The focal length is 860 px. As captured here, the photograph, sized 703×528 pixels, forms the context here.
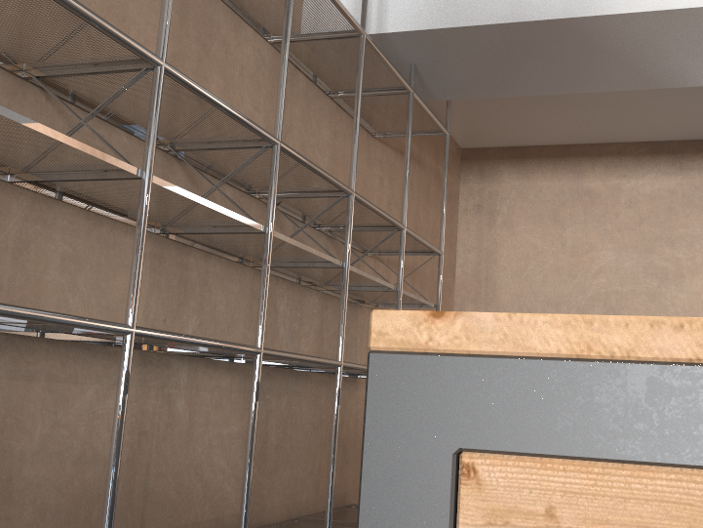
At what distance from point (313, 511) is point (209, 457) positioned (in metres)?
0.90

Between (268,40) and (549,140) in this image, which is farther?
(549,140)

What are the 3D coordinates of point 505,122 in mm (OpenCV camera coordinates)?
(925, -849, 5134)

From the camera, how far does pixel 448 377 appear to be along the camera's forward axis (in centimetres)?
49

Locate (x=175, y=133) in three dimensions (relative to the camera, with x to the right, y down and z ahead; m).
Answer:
(-0.48, -0.36, 2.40)

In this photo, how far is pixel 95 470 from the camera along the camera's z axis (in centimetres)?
227

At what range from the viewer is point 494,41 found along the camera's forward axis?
3241 mm

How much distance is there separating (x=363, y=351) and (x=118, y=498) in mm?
1827

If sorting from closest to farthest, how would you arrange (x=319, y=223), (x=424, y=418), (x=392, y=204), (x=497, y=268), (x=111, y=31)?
1. (x=424, y=418)
2. (x=111, y=31)
3. (x=319, y=223)
4. (x=392, y=204)
5. (x=497, y=268)

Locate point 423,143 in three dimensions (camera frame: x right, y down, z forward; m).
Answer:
(0.41, -0.69, 4.92)

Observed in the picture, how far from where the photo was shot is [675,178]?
518cm

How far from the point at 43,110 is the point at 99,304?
0.51 m

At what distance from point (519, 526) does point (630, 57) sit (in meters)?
3.13

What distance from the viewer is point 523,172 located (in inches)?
218

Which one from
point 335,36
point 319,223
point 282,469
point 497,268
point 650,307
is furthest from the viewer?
point 497,268

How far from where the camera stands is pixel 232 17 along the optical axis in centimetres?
289

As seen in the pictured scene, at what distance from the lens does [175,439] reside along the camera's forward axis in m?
2.60

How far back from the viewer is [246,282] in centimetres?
300

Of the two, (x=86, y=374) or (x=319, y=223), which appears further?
(x=319, y=223)

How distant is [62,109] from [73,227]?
0.29 metres

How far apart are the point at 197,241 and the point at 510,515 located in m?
2.28

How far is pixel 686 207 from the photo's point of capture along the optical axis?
5.12m
